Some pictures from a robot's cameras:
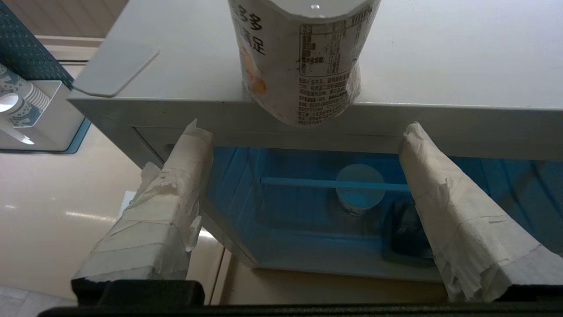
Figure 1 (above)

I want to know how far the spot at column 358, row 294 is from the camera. Roughly 0.493 meters.
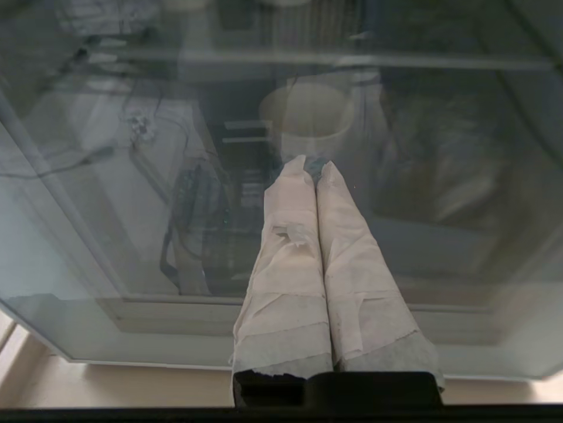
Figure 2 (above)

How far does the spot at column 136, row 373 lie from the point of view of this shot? Maybe 0.315 meters.
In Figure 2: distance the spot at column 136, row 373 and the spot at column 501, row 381 Estimated: 0.296 meters.
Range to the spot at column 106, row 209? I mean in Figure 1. Maybe 0.622 meters.
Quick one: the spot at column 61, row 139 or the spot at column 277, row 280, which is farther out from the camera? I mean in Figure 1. The spot at column 61, row 139 sits farther back.
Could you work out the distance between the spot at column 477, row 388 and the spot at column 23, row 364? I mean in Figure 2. My estimate is 0.369 meters.
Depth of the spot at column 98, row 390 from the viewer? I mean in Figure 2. Estimated at 0.307 meters.
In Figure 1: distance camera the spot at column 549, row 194 0.264 meters.
